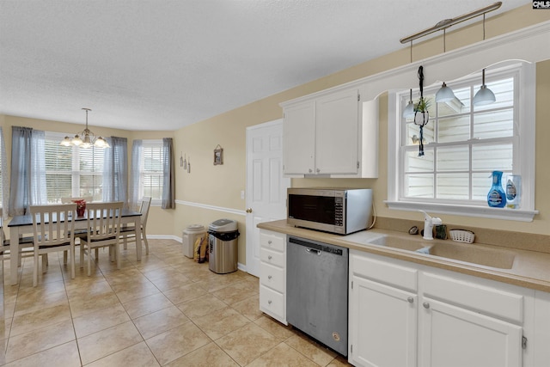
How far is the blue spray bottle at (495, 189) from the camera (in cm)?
181.8
